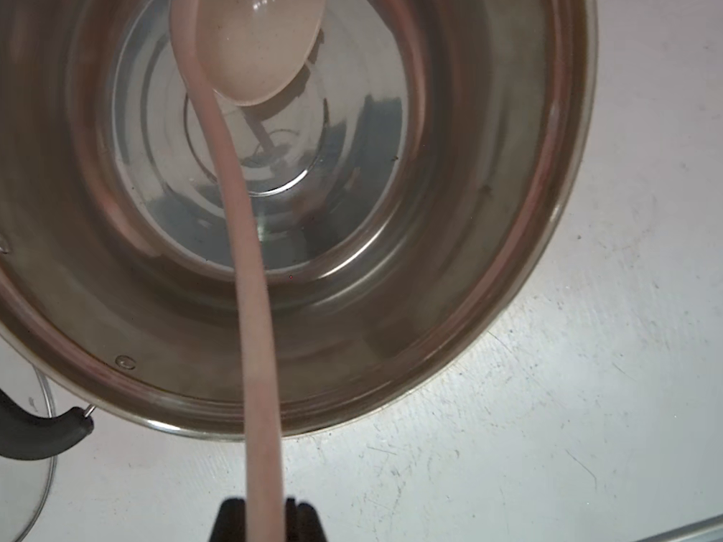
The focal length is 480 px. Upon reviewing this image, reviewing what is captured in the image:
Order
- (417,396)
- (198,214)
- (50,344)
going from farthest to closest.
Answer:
(417,396)
(198,214)
(50,344)

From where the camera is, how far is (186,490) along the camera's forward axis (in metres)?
0.336

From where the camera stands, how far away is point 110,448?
1.054ft

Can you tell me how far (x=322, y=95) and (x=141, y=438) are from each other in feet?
0.827

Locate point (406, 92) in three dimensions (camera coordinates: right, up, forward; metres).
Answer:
(0.025, 0.102, 0.302)

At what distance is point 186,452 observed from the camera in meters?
0.330

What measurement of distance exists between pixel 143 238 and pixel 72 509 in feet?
0.672

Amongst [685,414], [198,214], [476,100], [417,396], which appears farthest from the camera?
[685,414]

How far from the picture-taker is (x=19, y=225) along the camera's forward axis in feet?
0.658

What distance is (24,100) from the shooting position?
21.0 centimetres

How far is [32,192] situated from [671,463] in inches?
16.95

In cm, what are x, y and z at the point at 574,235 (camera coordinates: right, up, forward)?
(12.9, 2.1, 33.4)

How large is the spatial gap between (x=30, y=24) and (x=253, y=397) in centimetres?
21.8

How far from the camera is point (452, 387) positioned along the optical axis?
0.345m

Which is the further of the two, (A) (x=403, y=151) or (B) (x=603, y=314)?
(B) (x=603, y=314)

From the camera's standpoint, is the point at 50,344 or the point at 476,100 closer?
the point at 50,344

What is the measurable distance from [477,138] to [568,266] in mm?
122

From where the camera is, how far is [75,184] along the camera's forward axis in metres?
0.243

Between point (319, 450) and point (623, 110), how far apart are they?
0.279 m

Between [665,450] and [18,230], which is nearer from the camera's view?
[18,230]

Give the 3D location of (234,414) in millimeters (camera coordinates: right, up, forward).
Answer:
(-56, -58, 204)

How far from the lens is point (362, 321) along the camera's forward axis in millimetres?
256

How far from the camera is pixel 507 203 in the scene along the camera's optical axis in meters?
0.226
